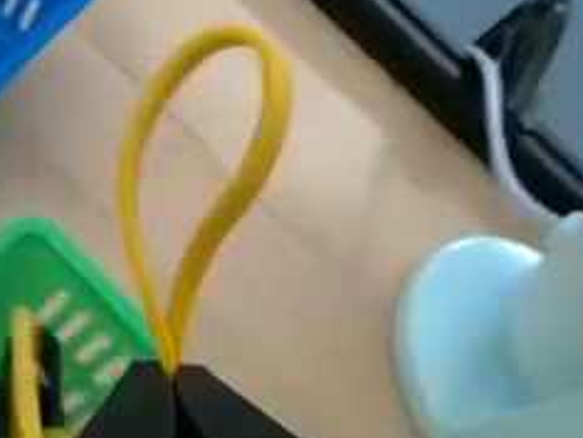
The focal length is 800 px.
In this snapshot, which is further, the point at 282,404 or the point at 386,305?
the point at 386,305

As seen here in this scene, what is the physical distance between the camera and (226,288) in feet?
0.874

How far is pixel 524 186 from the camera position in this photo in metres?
0.359

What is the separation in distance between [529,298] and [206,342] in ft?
0.341

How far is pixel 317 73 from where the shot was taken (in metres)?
0.336

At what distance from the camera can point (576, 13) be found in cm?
224.8

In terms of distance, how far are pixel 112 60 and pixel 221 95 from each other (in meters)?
0.043

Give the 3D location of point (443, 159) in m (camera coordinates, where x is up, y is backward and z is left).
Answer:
(0.024, -0.354, -0.059)

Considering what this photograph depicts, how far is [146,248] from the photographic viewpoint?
0.256 metres

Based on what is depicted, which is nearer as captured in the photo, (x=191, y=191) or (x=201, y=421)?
(x=201, y=421)

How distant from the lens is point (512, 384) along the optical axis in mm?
286

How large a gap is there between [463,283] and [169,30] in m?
0.142

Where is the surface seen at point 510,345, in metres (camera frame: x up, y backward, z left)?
(-0.044, -0.300, -0.073)

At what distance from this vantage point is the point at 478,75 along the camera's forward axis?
1.179 ft

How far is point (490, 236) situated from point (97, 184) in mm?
157

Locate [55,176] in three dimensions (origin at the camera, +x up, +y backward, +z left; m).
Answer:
(0.014, -0.248, 0.075)

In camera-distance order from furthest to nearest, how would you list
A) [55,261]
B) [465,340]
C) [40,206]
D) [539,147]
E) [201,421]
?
1. [539,147]
2. [465,340]
3. [40,206]
4. [55,261]
5. [201,421]

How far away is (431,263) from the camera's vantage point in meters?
0.312

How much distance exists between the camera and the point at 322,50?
13.49 inches

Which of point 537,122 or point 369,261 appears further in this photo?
point 537,122

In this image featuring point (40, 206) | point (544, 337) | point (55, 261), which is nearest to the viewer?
point (55, 261)

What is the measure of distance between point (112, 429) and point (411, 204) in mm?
262

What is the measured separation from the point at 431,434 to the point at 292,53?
0.505ft
